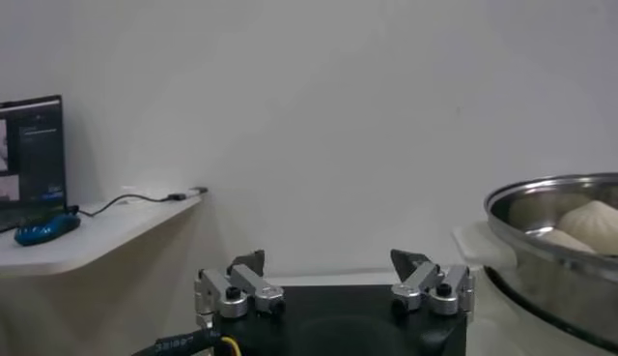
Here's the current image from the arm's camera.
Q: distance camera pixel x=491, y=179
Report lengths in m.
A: Its depth is about 0.616 m.
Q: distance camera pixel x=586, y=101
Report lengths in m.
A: Its depth is about 0.565 m.
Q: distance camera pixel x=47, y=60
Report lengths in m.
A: Its depth is about 0.725 m.
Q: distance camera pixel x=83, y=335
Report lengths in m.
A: Its depth is about 0.839 m.
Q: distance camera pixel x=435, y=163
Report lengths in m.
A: Its depth is about 0.627 m.
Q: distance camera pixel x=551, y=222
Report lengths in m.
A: Its depth is about 0.415 m.
